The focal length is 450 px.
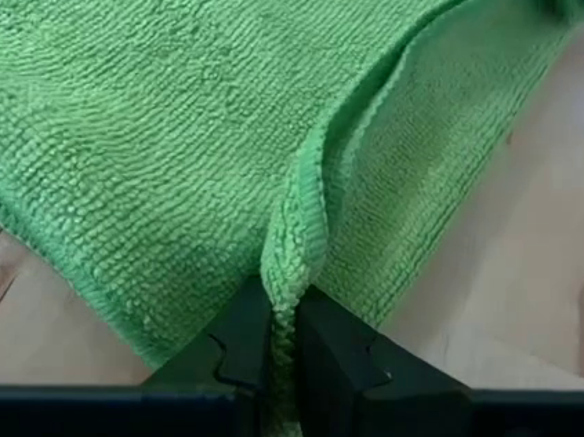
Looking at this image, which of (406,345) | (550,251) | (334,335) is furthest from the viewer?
(550,251)

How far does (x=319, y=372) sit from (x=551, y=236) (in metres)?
0.114

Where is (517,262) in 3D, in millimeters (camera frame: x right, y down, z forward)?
(69, 14, 147)

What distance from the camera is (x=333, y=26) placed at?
151 millimetres

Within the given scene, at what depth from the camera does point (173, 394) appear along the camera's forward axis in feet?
0.112

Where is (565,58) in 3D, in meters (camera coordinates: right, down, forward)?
(0.107, -0.063, 0.188)

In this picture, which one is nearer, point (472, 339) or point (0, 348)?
point (0, 348)

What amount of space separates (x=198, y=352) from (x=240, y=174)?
62 mm

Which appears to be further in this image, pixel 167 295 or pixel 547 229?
pixel 547 229

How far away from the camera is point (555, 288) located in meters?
0.147

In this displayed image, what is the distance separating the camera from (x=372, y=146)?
0.436 ft

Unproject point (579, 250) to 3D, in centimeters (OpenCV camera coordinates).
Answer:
(9.3, 1.0, 15.5)

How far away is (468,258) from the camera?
0.142 meters

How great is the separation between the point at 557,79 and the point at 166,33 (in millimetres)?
149

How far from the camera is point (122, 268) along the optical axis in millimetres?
97

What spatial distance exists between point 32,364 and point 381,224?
0.095 metres

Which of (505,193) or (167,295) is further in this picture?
(505,193)

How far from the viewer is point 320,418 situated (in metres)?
0.075

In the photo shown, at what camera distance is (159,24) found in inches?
5.15

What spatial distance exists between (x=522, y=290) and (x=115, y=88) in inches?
5.27

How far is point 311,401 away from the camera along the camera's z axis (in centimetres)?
8.1

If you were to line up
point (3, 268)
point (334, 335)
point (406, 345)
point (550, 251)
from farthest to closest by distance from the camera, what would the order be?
point (550, 251), point (406, 345), point (3, 268), point (334, 335)

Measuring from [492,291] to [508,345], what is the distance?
1.6 centimetres
